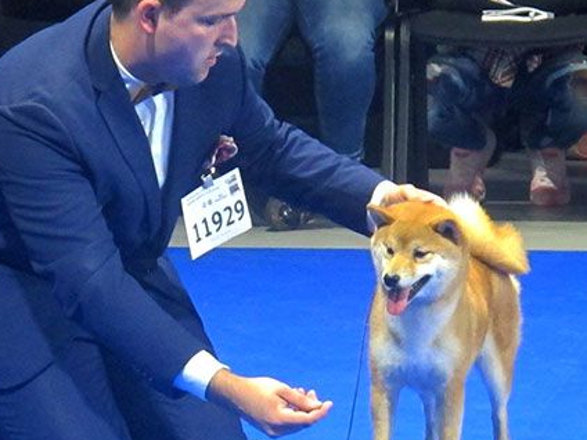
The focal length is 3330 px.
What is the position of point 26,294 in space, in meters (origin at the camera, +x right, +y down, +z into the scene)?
(-0.45, 0.12, 5.58)

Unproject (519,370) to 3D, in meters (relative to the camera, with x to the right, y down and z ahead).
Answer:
(0.50, 0.33, 7.38)

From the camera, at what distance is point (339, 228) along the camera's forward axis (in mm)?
11426

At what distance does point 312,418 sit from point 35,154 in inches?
30.0

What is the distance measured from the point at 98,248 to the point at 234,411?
34cm

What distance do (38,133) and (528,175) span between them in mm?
8757

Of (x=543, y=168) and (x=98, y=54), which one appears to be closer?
(x=98, y=54)

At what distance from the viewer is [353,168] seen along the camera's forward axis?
5839mm

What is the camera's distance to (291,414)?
4.67 metres

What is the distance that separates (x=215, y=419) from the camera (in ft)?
19.1

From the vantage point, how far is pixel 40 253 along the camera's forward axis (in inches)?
204

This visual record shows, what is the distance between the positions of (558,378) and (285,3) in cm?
413

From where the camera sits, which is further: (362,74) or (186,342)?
(362,74)

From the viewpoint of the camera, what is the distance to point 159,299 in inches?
239

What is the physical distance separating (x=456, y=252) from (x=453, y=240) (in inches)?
0.8

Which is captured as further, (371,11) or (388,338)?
(371,11)

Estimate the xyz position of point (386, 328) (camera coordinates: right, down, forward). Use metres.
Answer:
(0.15, 0.18, 5.51)

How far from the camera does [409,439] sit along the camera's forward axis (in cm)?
640

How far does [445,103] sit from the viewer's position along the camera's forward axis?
38.0 feet

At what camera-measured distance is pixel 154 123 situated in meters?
5.59

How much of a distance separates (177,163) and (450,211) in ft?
1.52
